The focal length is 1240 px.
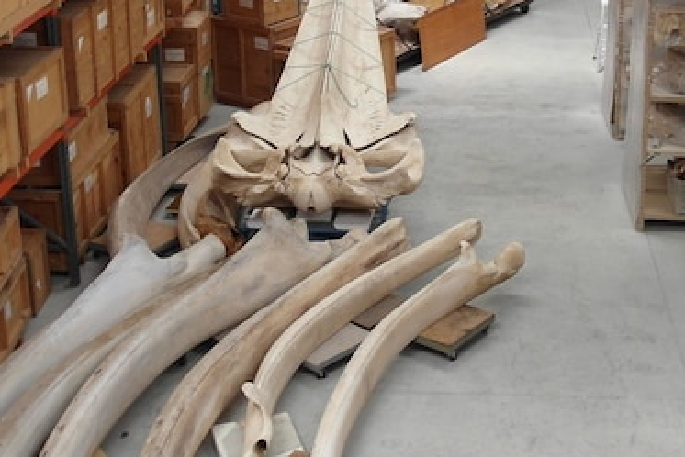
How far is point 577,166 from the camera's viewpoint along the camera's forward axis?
31.8 ft

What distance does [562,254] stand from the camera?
8133 millimetres

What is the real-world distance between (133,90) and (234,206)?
4.57 ft

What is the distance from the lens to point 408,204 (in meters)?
8.96

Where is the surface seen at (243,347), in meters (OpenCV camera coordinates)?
(-0.49, 0.60, 6.37)

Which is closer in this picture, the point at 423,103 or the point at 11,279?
the point at 11,279

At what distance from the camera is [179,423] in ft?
18.8

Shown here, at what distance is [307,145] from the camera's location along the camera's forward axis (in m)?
7.95

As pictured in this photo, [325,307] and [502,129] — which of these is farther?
[502,129]

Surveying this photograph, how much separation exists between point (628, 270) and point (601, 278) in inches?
8.6

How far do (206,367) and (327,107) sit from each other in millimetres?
2581

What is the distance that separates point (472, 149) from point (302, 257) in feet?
10.5

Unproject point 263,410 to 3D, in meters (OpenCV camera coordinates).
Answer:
(-0.35, 0.83, 5.81)

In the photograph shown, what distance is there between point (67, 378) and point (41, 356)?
0.26 meters

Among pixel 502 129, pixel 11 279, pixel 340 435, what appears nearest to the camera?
pixel 340 435

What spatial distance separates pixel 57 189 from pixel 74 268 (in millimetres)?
495

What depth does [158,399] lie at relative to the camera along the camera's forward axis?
6627mm

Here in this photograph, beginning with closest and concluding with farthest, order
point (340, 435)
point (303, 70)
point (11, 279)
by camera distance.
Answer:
point (340, 435) < point (11, 279) < point (303, 70)

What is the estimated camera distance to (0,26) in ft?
20.9

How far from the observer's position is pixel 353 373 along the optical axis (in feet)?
20.1

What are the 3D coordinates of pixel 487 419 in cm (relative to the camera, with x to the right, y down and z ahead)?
(74, 97, 629)

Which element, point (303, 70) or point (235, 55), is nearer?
point (303, 70)

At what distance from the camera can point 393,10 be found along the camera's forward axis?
12.6m
